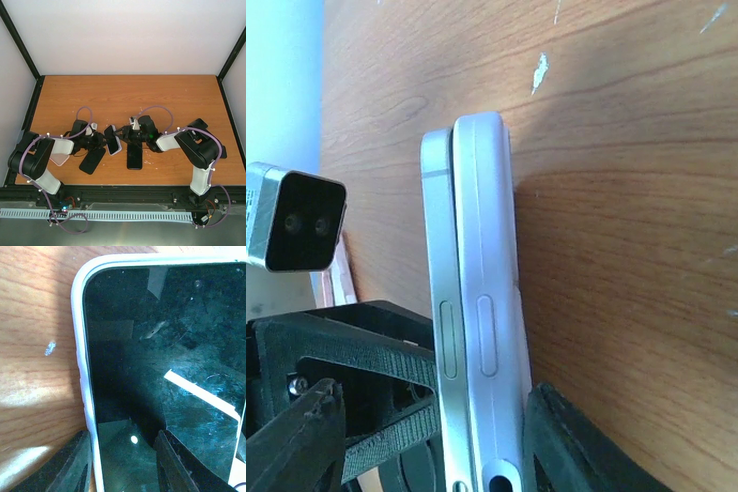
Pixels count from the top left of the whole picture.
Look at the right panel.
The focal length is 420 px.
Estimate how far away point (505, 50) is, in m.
0.17
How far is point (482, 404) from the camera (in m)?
0.10
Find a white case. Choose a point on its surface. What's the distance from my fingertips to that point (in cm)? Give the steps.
Where the fingertips would meet: at (437, 397), depth ≈ 9.6 cm
White case: at (487, 278), depth ≈ 9.8 cm
Forward = object depth − fingertip depth = 9.8 − 9.6 = 0.2 cm
Right of the fingertips ≈ 1.2 cm
Down from the fingertips ≈ -2.7 cm
Straight-line distance = √(forward² + right² + down²) = √(0.2² + 1.2² + (-2.7)²) = 3.0 cm
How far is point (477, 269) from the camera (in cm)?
9.9
